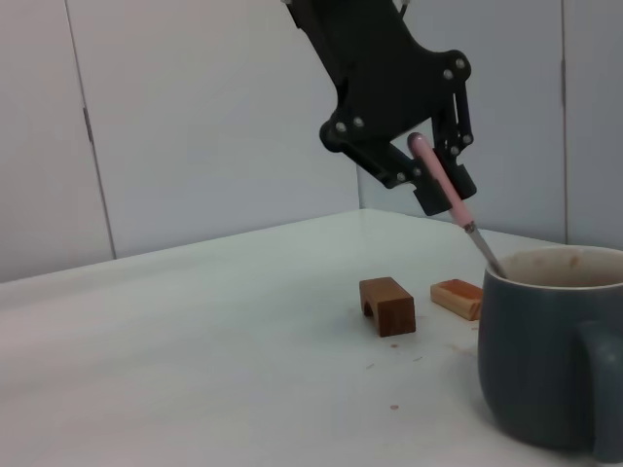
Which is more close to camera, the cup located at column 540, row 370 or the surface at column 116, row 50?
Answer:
The cup located at column 540, row 370.
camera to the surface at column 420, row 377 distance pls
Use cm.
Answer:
38.9cm.
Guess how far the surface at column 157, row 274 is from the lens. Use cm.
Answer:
71.5cm.
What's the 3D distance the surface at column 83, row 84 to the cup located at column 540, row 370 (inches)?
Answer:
27.1in.
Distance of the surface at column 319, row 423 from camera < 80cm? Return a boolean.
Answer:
True
